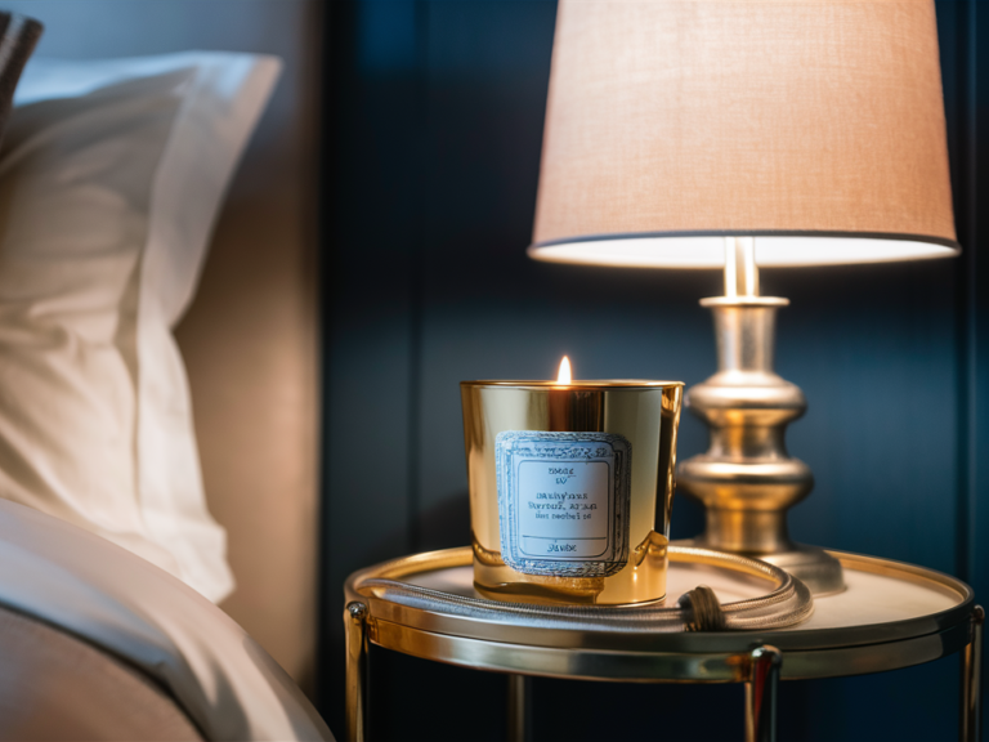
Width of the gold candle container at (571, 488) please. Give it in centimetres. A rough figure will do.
10 centimetres
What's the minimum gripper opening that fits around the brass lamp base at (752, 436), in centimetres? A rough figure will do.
8 centimetres
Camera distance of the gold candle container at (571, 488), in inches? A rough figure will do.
23 inches
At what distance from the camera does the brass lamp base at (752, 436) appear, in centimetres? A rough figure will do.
70 centimetres
